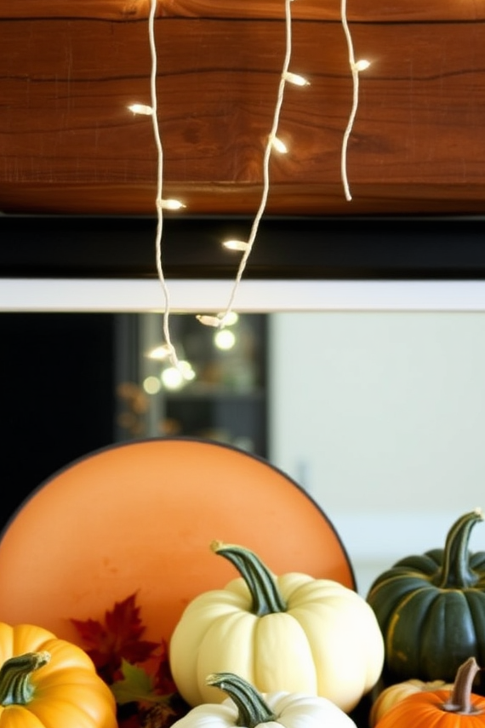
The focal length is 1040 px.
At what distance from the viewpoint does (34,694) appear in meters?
0.89

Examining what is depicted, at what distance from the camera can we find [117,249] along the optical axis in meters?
1.15

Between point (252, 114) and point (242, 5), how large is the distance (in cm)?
11

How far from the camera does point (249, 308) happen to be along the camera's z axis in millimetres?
1160

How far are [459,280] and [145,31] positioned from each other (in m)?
0.43

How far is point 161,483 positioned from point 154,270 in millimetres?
234

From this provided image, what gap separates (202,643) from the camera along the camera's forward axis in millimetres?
923

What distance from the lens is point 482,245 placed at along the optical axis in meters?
1.15

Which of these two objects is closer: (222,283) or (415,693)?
(415,693)

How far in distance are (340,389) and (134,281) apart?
0.26 meters

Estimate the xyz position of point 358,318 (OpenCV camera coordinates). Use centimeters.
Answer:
(13, -5, 118)

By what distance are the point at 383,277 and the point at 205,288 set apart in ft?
0.65

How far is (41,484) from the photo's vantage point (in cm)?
112

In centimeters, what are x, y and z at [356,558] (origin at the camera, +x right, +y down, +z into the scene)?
(13, 22, 116)

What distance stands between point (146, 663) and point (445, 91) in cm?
64

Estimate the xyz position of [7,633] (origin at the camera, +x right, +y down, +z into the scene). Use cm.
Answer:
(-22, 25, 95)

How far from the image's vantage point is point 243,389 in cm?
117

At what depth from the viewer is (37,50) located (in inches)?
40.3

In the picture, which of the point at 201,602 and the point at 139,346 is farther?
the point at 139,346

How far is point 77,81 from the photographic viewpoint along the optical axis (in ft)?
3.36

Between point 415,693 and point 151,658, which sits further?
point 151,658
